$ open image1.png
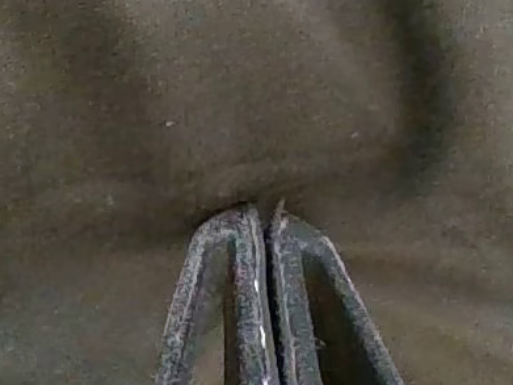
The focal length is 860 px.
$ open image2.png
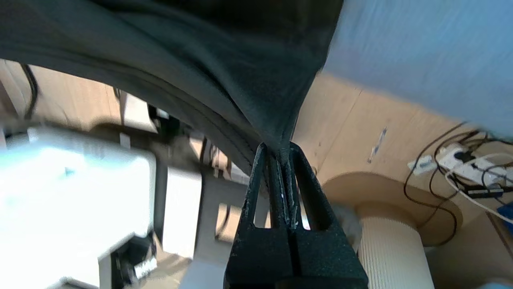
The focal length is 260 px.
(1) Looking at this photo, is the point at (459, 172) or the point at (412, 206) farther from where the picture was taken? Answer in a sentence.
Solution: I'd go with the point at (412, 206).
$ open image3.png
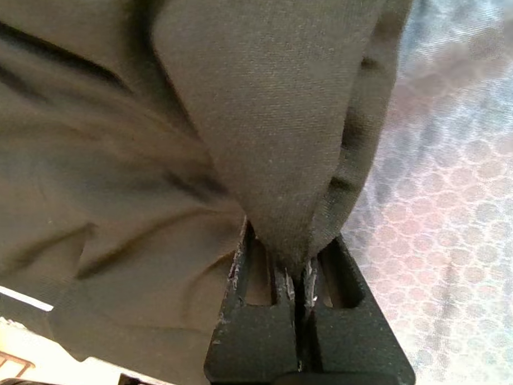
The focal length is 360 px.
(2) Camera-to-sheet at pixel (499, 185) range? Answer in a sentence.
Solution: The camera is 10.6 centimeters from the sheet at pixel (499, 185).
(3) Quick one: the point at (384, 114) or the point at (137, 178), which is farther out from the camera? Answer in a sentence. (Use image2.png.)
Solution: The point at (384, 114) is further.
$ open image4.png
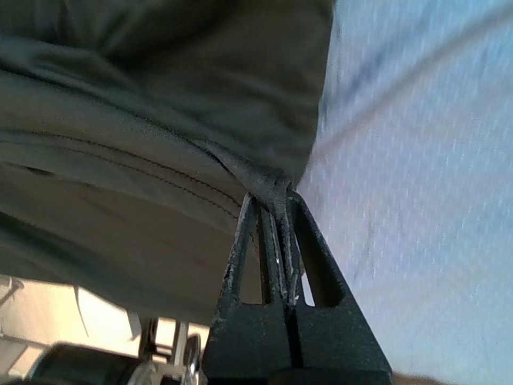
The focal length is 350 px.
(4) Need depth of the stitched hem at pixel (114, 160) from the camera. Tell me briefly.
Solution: Somewhere near 18.7 centimeters.
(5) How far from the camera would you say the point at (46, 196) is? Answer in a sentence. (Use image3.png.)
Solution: I'd say 14.2 centimeters.
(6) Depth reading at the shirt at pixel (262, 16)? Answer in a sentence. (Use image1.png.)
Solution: Its depth is about 11.1 centimeters.
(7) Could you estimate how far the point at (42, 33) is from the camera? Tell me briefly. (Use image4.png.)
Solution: 17.5 centimeters or so.
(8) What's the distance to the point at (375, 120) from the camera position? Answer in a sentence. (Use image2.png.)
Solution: That's 91.7 centimeters.
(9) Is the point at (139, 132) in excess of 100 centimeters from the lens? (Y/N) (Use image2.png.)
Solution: N
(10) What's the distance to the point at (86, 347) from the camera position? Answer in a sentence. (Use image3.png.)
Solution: That's 17.1 centimeters.
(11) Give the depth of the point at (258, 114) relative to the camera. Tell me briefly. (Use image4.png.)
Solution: Maybe 17.8 centimeters.
